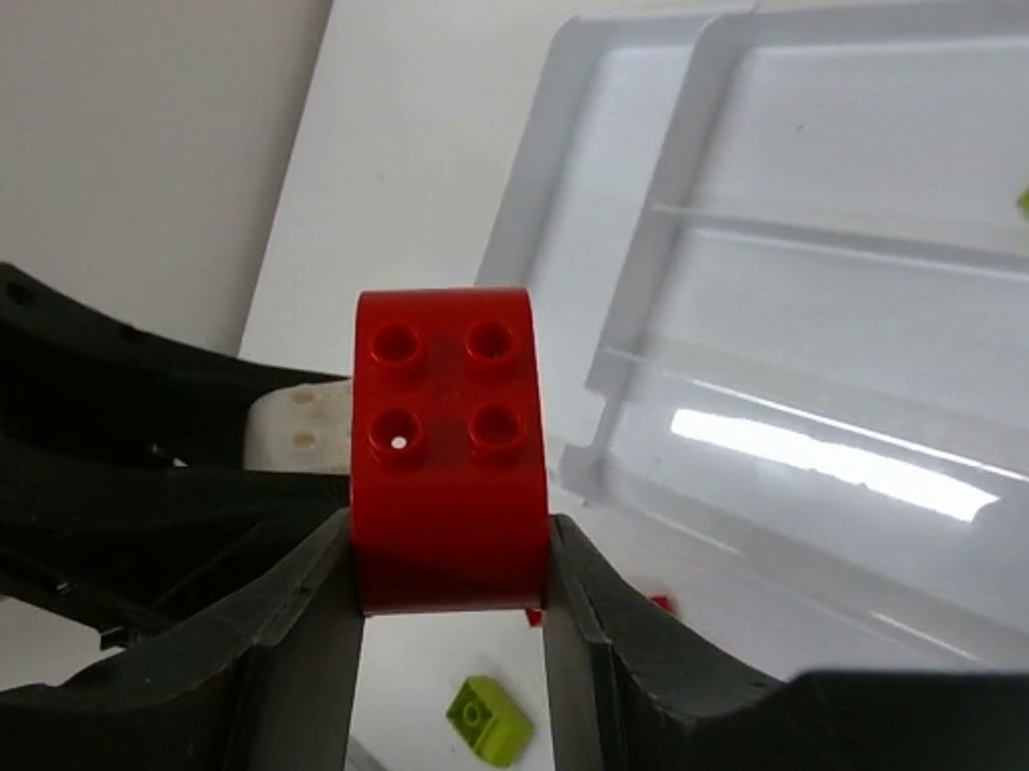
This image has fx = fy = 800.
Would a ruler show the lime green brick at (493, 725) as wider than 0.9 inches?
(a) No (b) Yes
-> (b)
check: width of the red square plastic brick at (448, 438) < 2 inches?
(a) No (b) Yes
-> (b)
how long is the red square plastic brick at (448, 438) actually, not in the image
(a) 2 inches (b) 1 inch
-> (a)
